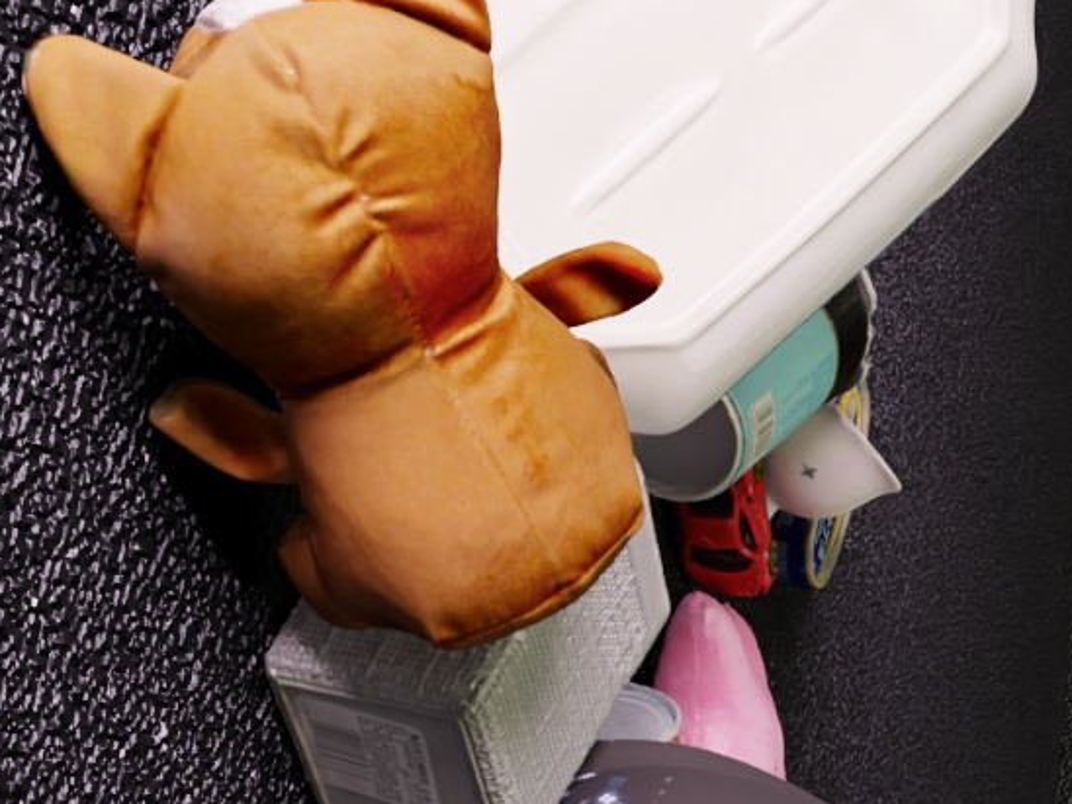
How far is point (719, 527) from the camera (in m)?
0.88
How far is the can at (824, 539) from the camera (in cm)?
103.5
